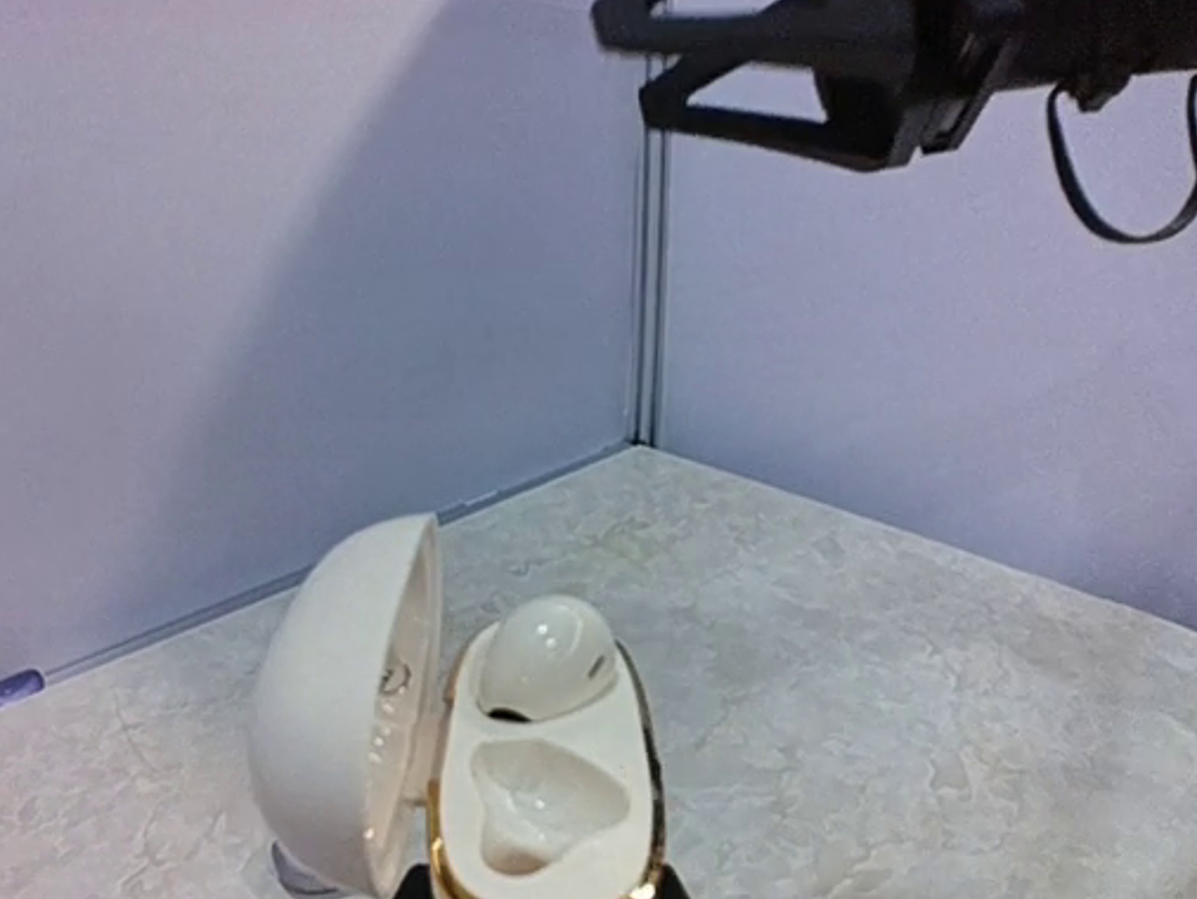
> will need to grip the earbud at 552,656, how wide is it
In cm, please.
Roughly 1.5 cm.
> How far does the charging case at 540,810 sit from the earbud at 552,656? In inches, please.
Roughly 0.7 in.
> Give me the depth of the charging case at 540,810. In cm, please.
Roughly 7.4 cm.
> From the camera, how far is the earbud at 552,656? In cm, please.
Roughly 8.6 cm.
